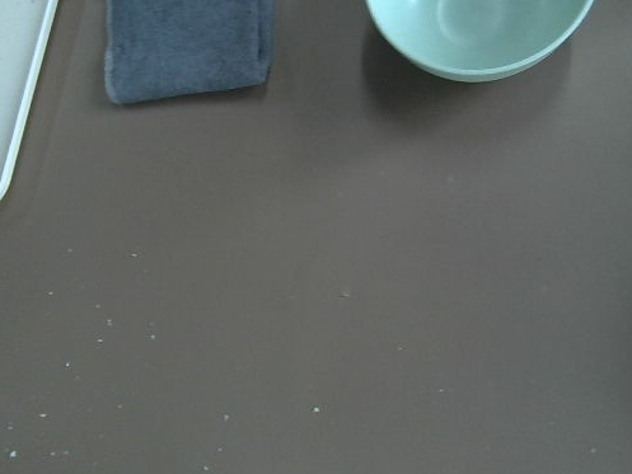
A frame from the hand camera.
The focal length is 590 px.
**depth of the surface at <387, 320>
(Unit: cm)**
Roughly 37.6 centimetres.

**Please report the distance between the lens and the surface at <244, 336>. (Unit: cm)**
Roughly 40.1 centimetres.

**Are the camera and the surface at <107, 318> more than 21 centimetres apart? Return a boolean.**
True

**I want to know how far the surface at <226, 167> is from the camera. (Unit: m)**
Roughly 0.418 metres.

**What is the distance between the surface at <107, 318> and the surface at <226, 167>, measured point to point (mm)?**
Roughly 138 millimetres.

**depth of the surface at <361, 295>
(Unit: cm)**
Roughly 38.2 centimetres.

